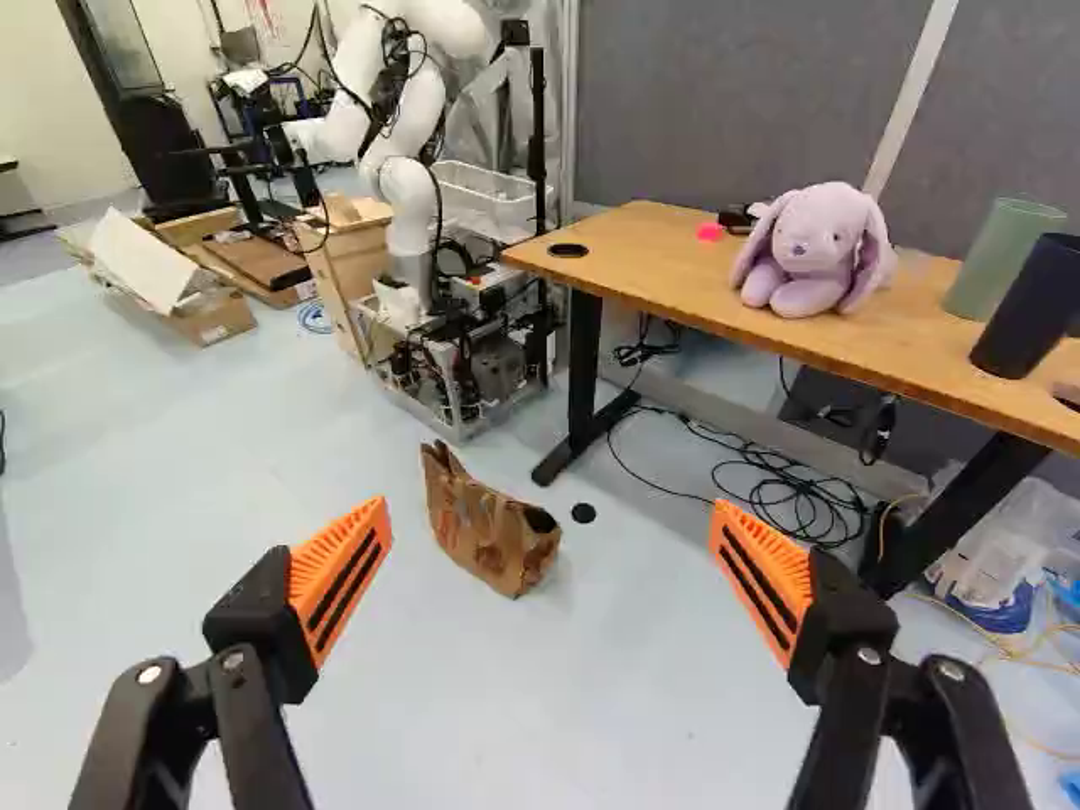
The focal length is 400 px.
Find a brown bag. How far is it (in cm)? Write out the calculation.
Position in the image: (490, 532)
Opposite edges: (425, 487), (547, 569)
Size in pixels = √((547 − 425)² + (569 − 487)²) = 147 px
Actual size ≈ 35.6 cm
Distance from the camera = focal length × actual size ÷ size in pixels = 400 × 35.6 ÷ 147 = 96.9 cm
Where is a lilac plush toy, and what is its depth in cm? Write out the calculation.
Position in the image: (815, 248)
Opposite edges: (803, 188), (818, 314)
Size in pixels = √((818 − 803)² + (314 − 188)²) = 127 px
Actual size ≈ 18.2 cm
Distance from the camera = focal length × actual size ÷ size in pixels = 400 × 18.2 ÷ 127 = 57.3 cm
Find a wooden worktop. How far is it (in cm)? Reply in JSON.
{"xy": [658, 264], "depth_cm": 80.5}
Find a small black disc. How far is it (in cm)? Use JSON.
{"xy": [583, 513], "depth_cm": 119.6}
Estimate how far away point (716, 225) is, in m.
0.934
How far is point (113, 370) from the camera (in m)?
1.737
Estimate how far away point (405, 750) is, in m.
0.770
